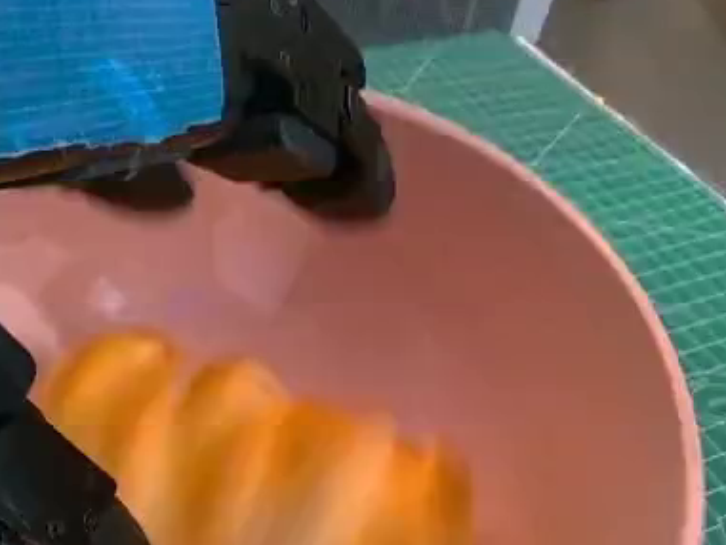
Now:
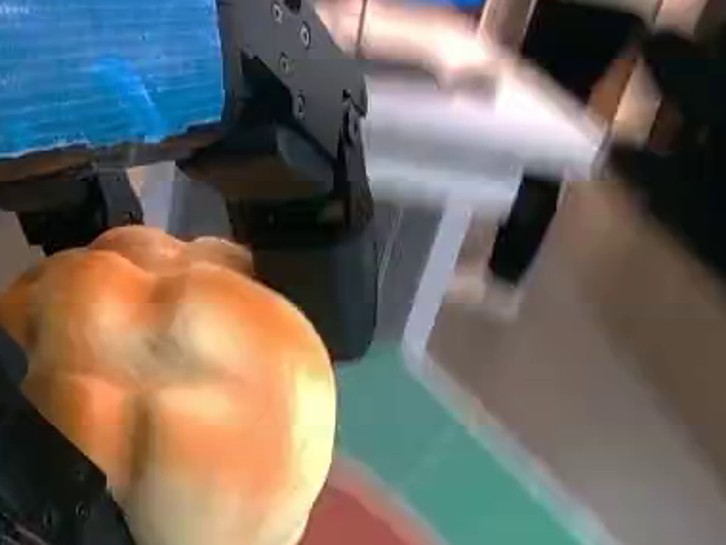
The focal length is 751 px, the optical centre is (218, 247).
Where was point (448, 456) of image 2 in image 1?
[579, 136]
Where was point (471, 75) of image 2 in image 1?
out of view
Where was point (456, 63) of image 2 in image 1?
out of view
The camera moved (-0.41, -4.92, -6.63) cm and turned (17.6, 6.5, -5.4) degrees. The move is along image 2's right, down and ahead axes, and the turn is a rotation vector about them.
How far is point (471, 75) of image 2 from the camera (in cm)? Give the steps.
Match in image 1: out of view, so can't triangulate
Depth: about 108.2 cm
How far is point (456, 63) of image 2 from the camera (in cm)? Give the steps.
Match in image 1: out of view, so can't triangulate
Depth: about 108.5 cm
